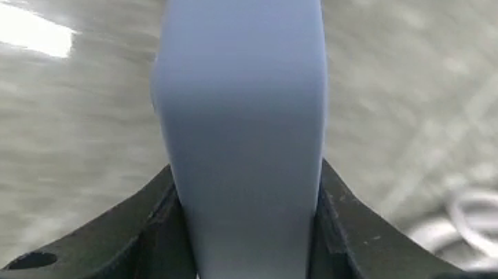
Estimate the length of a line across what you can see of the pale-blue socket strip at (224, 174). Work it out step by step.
True span ≈ 2.6 cm
Opposite edges: (174, 174), (319, 174)
Span in pixels = 319 - 174 = 145 px
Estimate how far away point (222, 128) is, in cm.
8.6
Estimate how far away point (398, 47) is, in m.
0.270
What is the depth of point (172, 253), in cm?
10.6
